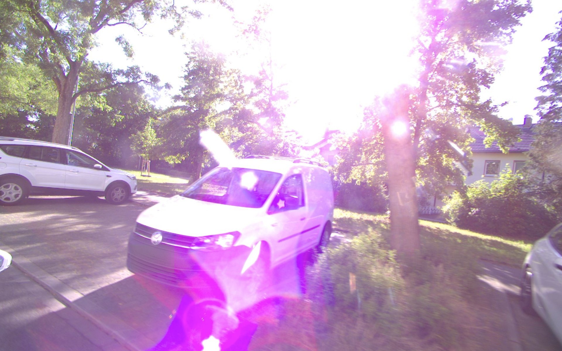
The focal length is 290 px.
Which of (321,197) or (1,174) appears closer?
(321,197)

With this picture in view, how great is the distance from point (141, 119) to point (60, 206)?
5453 centimetres

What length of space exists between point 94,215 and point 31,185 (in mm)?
1659

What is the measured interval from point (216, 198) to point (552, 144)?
18.8m

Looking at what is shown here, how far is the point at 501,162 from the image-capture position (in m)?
25.4

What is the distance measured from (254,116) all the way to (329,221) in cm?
1177

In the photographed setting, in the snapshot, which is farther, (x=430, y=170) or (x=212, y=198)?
(x=430, y=170)

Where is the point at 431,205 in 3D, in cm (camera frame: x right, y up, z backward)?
(1470, -213, -2854)

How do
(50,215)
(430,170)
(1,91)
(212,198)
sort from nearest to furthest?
(212,198) < (50,215) < (430,170) < (1,91)

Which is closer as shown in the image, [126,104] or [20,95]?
[126,104]

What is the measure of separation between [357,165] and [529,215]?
9.00 meters

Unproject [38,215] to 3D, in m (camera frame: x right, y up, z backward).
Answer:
(-5.76, -0.73, -6.82)

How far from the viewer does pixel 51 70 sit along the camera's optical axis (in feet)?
31.9

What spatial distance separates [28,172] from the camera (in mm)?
7624

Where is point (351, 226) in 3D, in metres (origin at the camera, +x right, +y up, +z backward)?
(2.41, -1.43, -10.02)

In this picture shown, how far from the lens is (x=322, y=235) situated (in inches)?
223

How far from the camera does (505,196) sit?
1500cm

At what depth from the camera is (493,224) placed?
48.7 feet

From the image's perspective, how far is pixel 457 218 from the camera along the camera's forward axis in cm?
1639

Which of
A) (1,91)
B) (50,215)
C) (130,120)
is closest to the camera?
(50,215)

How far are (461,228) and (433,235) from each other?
708 cm

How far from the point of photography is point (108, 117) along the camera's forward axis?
44.6 metres

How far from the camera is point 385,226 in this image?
38.6 ft
